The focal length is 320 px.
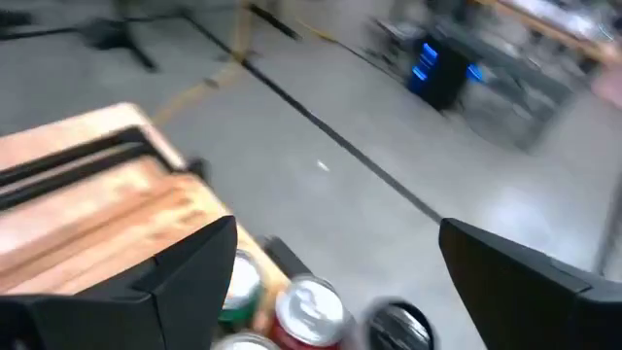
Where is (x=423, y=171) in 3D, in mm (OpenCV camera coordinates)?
(714, -18, 2126)

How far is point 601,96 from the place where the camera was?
348.9cm

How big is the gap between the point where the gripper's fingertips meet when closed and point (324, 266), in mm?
1463

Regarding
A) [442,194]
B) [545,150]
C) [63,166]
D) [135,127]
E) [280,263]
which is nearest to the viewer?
[63,166]

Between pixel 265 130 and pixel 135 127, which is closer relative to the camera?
pixel 135 127

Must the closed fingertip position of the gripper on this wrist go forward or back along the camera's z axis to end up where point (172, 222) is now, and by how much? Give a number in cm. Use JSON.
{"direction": "forward", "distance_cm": 30.1}

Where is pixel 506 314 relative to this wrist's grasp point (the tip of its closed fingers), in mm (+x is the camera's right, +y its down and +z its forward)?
(35, 15, -34)

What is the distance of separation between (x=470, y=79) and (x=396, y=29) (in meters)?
1.109

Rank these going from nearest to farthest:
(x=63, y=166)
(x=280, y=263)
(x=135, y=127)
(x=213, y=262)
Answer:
(x=213, y=262) → (x=63, y=166) → (x=135, y=127) → (x=280, y=263)

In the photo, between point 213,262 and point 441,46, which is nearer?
point 213,262

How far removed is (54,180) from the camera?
1.906 feet

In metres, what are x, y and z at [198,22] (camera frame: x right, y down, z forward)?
(-1.075, -1.371, 2.834)

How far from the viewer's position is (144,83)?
2.139m

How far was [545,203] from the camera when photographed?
84.82 inches

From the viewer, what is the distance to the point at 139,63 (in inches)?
89.38

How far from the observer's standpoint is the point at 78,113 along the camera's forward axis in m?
1.832

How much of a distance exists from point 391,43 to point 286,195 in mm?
2378

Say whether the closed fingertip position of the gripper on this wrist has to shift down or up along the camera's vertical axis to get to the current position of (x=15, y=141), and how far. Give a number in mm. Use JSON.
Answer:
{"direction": "up", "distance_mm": 85}

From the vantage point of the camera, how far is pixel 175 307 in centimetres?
6.6

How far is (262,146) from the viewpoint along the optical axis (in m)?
1.972

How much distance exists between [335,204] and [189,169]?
1203mm

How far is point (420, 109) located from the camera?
8.677 feet

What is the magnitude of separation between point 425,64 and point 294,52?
1.147m

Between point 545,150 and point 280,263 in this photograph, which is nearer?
point 280,263

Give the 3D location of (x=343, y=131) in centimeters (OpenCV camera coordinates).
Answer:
(18.5, -30.1, 223.5)

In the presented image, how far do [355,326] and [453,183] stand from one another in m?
2.074

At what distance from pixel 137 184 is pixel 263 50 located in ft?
7.921
